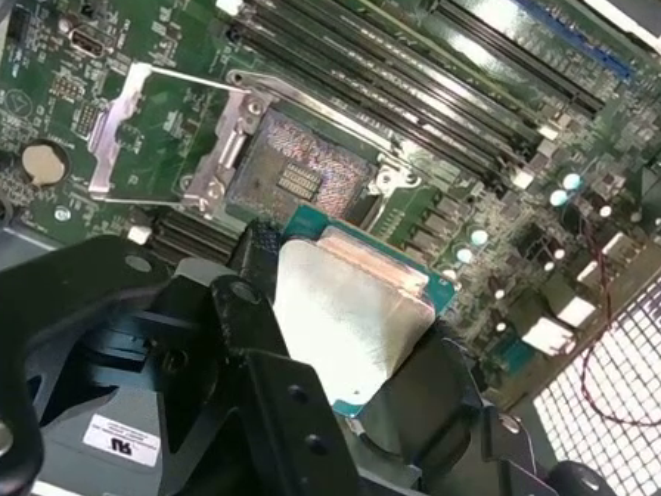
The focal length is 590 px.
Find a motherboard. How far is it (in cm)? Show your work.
Location: (484, 124)
Opposite edges: (3, 185), (645, 185)
Apparent size = 645 − 3 = 642 px
Actual size ≈ 31.8 cm
Depth = focal length × actual size ÷ apparent size = 590 × 31.8 ÷ 642 = 29.2 cm
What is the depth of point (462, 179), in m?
0.284
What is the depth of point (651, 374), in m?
0.253
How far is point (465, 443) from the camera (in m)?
0.118
